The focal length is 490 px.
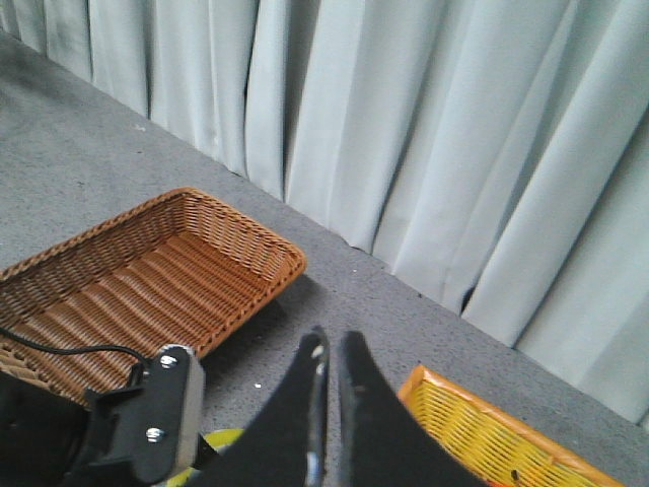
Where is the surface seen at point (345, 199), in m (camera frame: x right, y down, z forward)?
(0.025, -0.050, 0.732)

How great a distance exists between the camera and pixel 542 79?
490 millimetres

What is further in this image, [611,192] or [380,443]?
[611,192]

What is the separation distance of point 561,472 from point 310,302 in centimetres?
34.0

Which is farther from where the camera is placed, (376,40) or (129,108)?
(129,108)

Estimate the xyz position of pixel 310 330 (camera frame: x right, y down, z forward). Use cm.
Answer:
(-2.3, 12.4, 63.5)

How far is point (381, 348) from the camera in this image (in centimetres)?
63.0

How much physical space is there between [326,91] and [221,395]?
402 millimetres

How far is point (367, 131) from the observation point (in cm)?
65.6

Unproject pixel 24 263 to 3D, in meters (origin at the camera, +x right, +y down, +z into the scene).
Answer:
(-0.345, 0.034, 0.569)

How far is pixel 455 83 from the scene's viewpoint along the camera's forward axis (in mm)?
528

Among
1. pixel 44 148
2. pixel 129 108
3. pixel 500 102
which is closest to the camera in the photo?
pixel 500 102

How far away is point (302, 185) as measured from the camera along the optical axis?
2.575 ft

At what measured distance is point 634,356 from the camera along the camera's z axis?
55.9 cm

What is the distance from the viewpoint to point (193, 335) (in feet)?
1.927

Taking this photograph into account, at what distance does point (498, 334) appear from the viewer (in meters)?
0.666

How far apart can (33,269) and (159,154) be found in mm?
379

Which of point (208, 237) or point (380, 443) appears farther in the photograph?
point (208, 237)

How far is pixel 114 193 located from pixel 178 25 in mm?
290

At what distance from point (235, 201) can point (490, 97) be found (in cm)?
45.5

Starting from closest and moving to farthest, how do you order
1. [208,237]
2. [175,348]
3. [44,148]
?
[175,348] → [208,237] → [44,148]

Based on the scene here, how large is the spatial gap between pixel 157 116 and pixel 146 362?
2.541 feet

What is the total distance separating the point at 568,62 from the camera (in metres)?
0.481
